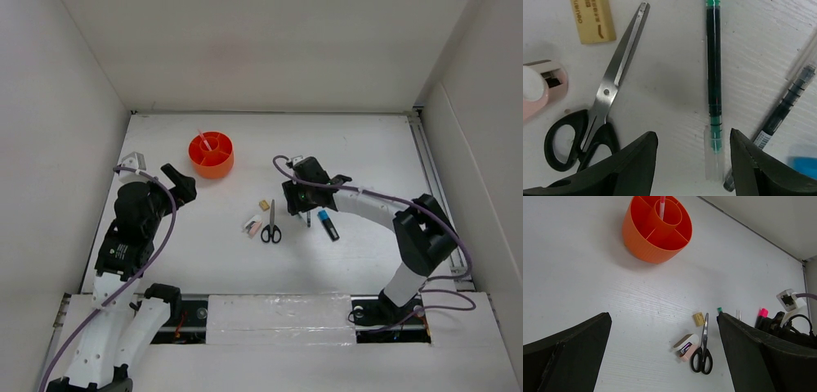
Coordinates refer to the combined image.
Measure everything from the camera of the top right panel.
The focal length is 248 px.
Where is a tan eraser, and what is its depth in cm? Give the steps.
Position in the image: (592, 17)
Edges: (576, 21), (611, 14)
Size in the image = √((611 − 576)² + (21 − 14)²) = 36 px
Physical size ≈ 2.4 cm
Depth = focal length × physical size ÷ size in the image = 248 × 2.4 ÷ 36 = 16.5 cm
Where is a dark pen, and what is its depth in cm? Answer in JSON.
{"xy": [794, 95], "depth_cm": 16.9}
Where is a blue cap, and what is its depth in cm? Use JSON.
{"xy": [809, 166], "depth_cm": 17.7}
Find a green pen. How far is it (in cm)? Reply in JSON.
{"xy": [714, 65], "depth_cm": 17.0}
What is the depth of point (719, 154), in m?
0.20
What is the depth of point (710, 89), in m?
0.18
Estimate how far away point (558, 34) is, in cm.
18.3
